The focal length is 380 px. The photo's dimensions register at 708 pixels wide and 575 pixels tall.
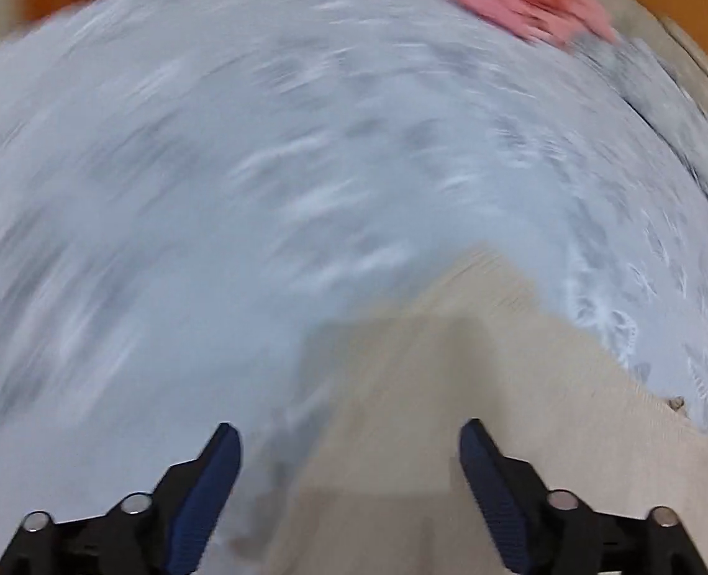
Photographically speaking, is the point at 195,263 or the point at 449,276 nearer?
the point at 195,263

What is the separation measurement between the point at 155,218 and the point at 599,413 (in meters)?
0.31

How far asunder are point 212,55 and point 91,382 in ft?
0.95

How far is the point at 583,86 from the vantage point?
743 mm

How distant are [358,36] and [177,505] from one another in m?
0.47

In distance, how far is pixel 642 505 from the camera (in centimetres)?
19.6

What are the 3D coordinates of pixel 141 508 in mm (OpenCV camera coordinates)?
(-45, 45, 61)

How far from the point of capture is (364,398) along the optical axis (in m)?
0.17

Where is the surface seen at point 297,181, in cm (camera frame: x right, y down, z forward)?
(-3.5, -6.7, 23.4)

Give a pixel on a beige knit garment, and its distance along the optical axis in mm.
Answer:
(515,397), 201 mm

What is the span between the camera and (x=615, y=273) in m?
0.33

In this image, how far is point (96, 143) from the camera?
0.655ft

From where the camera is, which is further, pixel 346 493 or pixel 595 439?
pixel 595 439

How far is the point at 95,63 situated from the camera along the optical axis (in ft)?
0.78

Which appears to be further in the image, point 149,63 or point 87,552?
point 149,63

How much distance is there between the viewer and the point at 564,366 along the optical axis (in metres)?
0.23

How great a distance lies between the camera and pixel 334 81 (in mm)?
311

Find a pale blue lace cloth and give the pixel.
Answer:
(162, 199)

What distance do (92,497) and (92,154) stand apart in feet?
0.66
